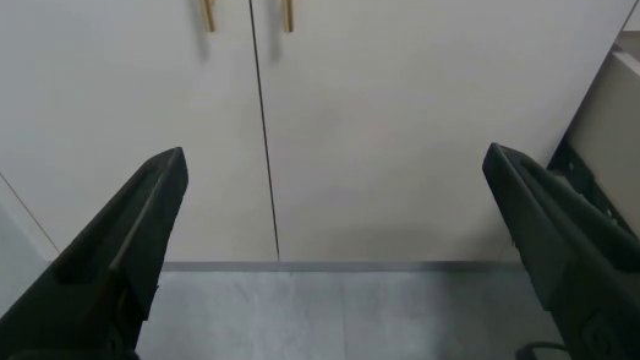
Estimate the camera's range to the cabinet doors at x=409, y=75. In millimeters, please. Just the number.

475

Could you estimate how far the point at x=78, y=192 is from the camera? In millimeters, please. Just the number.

588

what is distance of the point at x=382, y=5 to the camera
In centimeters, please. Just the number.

41.4

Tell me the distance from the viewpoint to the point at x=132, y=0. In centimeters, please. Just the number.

39.7

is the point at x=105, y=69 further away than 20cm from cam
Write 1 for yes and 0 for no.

1

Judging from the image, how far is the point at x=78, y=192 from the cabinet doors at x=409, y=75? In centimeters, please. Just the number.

50.4

